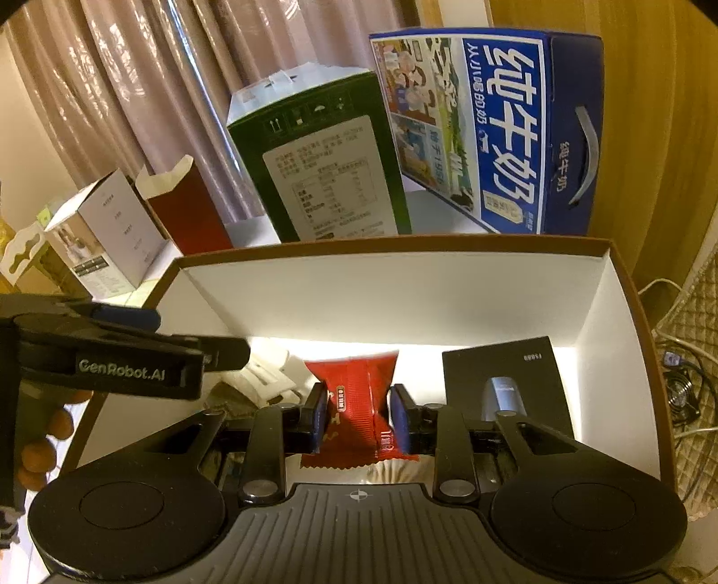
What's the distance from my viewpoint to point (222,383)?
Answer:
About 11.1 in.
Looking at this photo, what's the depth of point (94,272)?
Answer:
It's roughly 17.4 in from the lens.
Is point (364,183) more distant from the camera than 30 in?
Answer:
No
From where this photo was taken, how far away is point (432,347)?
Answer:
10.9 in, roughly.
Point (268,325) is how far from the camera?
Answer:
12.3 in.
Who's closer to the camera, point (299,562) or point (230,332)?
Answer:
Pretty sure it's point (299,562).
